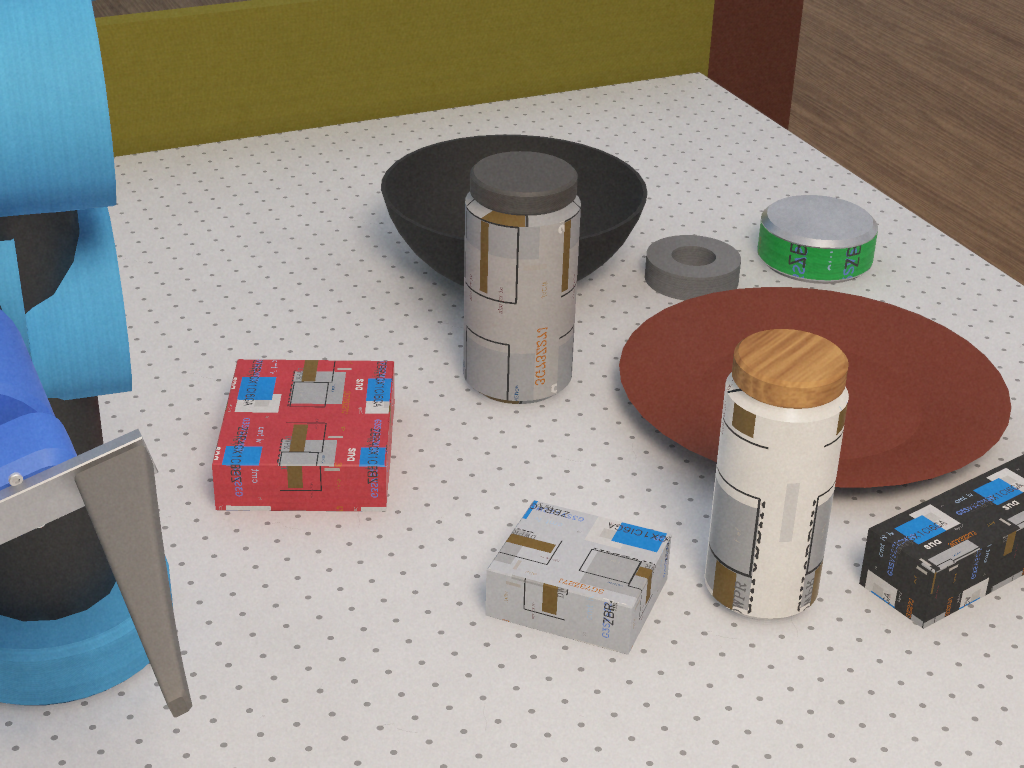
the jar located at (520, 276) depth (from camera) (millimetres) ... 976
range to the can located at (817, 239) (millimetres) ... 1164
depth at the box located at (306, 436) (millimetres) ... 933
viewer distance to point (734, 376) (millimetres) ... 800
distance from camera to point (433, 741) (millimetres) ... 770
sensor-to-point (446, 296) distance (millimetres) ... 1150
point (51, 341) distance to camera (millimetres) ... 700
